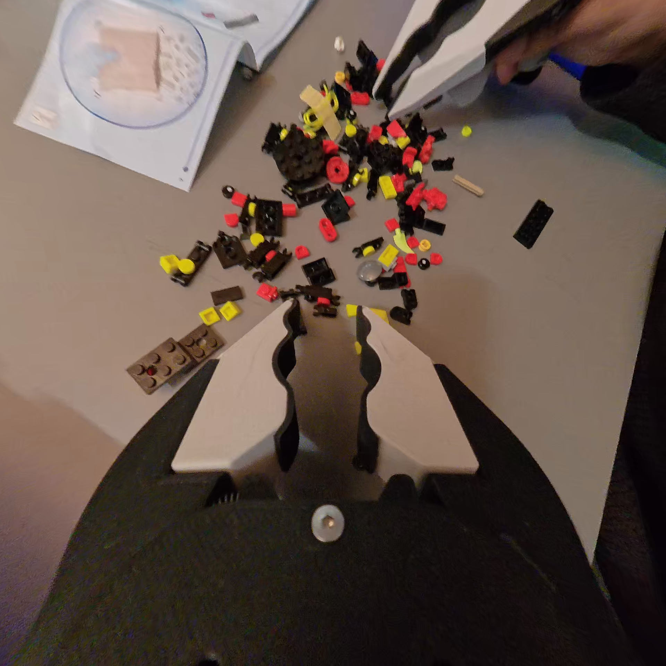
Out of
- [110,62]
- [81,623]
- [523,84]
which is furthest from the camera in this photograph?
[523,84]

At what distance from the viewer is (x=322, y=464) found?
0.480 ft

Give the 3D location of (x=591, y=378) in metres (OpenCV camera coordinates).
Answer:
(0.179, 0.031, 0.194)

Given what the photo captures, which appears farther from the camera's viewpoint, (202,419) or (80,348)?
(80,348)

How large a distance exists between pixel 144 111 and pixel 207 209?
6.9 centimetres

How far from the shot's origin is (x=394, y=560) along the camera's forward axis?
0.150 ft

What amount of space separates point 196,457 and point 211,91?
21.4 cm

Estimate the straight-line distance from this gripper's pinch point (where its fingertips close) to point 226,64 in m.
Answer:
0.168

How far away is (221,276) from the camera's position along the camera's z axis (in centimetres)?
16.3

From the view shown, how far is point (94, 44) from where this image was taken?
6.56 inches

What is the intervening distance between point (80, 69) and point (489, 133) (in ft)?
0.976

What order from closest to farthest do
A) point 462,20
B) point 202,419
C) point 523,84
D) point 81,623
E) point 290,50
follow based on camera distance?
point 81,623
point 202,419
point 462,20
point 290,50
point 523,84

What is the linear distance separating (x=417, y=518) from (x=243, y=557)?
0.031 metres

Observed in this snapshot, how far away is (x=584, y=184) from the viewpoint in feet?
0.820

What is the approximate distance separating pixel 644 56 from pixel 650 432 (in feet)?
0.887

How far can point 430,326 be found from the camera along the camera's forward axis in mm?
181

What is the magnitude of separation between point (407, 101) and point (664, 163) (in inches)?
11.65

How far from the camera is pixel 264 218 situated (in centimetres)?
17.4

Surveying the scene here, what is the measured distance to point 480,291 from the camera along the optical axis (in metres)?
0.196

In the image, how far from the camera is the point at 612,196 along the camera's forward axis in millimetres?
253

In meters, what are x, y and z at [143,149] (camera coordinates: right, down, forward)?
(-0.115, -0.111, 0.170)

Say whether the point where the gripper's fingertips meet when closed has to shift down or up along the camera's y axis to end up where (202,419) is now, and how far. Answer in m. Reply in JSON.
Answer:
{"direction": "down", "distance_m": 0.037}

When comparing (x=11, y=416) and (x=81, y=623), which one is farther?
(x=11, y=416)

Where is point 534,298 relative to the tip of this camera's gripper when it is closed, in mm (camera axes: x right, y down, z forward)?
(147, -11, 51)

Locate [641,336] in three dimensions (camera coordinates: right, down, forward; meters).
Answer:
(0.241, 0.003, 0.218)

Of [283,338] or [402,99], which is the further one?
[402,99]

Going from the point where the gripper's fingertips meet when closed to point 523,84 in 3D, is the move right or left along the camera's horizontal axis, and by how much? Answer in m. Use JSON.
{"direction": "right", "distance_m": 0.182}
